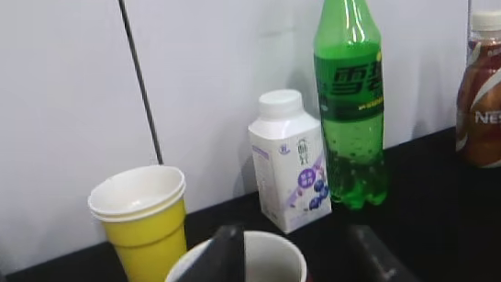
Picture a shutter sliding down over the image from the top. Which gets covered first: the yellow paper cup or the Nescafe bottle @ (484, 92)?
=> The Nescafe bottle
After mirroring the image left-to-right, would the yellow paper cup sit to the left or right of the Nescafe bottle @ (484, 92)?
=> Right
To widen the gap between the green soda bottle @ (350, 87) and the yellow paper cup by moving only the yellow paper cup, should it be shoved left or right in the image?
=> Left
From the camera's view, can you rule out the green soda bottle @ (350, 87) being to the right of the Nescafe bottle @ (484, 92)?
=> Yes
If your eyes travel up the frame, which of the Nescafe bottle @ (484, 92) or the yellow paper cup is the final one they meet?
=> The Nescafe bottle
